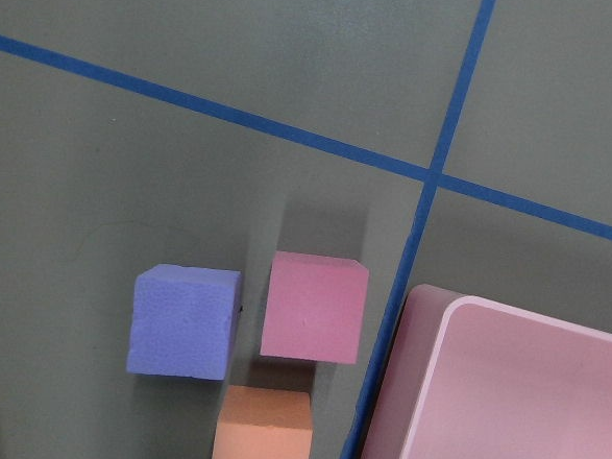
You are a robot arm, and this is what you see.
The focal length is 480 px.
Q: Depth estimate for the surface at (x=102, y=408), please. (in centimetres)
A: 35.0 centimetres.
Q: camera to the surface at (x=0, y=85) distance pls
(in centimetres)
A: 33.6 centimetres.
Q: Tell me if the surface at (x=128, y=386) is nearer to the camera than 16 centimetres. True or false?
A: False.
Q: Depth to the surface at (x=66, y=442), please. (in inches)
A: 13.8 inches.
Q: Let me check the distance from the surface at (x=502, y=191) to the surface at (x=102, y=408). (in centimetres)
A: 33.2 centimetres.
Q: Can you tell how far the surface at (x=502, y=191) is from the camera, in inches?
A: 14.1 inches.
